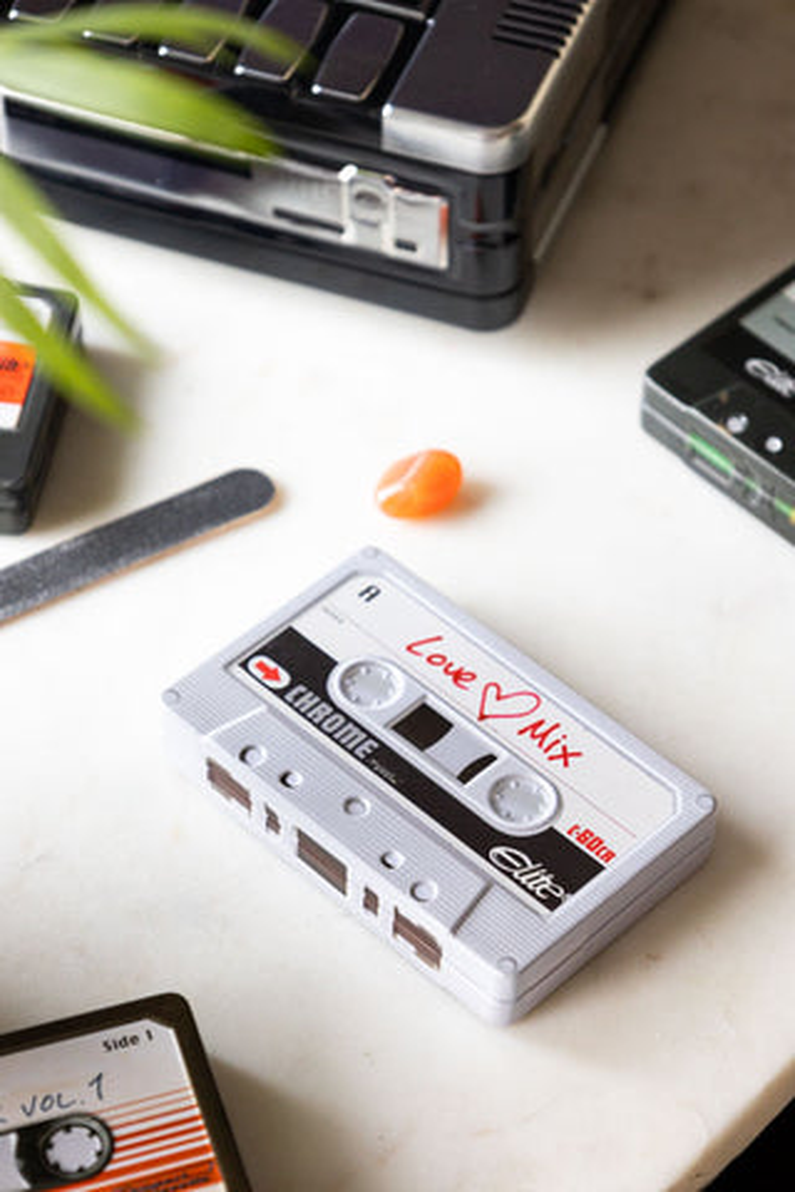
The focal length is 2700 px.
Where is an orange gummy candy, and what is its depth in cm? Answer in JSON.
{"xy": [421, 485], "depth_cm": 63.7}
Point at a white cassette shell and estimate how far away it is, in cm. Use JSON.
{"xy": [418, 793], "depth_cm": 57.3}
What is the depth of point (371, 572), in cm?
60.7
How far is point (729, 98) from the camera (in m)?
0.743
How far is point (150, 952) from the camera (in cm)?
56.6
